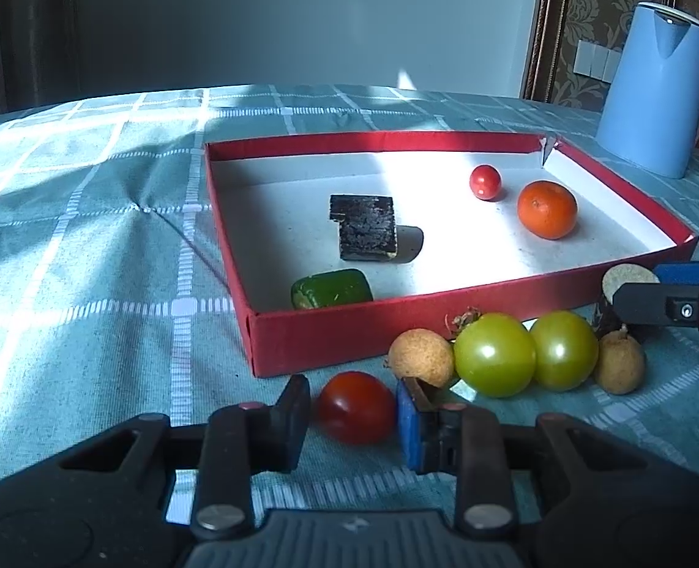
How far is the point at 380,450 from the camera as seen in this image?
0.502 ft

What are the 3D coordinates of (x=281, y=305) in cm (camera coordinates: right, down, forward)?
(-3.2, 1.0, 21.4)

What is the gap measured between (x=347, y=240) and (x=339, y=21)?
985 mm

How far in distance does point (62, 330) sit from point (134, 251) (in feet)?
0.232

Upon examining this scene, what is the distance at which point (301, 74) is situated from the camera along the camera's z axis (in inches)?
42.15

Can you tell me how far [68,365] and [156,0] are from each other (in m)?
1.143

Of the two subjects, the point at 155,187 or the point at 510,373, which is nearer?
the point at 510,373

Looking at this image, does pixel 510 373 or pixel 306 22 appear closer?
pixel 510 373

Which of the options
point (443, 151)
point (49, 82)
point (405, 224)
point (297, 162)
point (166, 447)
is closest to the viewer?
point (166, 447)

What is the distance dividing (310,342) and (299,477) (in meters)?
0.052

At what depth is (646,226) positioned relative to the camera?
0.308 m

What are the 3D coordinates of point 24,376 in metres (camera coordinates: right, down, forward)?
(-0.139, 0.040, 0.156)

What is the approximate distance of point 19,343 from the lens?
0.558 ft

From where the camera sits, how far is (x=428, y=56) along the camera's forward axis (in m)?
1.037

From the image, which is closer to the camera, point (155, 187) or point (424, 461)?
point (424, 461)

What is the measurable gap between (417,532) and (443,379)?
115 mm

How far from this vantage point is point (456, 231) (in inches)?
11.38

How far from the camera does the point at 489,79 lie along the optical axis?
3.484ft

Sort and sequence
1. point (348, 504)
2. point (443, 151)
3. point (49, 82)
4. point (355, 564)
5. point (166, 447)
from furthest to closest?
1. point (49, 82)
2. point (443, 151)
3. point (348, 504)
4. point (166, 447)
5. point (355, 564)

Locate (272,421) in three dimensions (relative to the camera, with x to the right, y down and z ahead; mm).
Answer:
(-18, 32, 103)

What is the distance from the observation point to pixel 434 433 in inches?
4.09

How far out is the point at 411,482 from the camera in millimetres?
142

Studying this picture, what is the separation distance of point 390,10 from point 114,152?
887 mm
